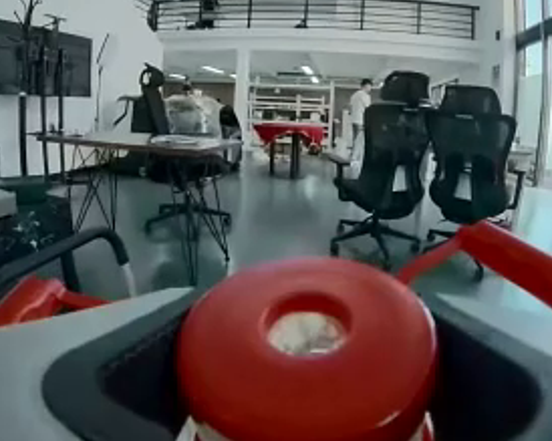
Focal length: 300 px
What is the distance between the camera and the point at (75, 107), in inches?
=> Looking through the camera, the point at (75, 107) is about 116.6 in away.
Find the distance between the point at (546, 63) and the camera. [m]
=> In this image, the depth of the point at (546, 63) is roughly 3.112 m.
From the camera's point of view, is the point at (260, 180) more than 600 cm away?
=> no
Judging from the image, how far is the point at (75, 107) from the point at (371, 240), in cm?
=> The point at (371, 240) lies at a distance from the point at (75, 107) of about 331.5 cm.
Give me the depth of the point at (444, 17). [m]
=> The distance between the lens and the point at (444, 17) is 4.852 m.
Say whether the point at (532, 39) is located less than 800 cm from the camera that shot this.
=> yes
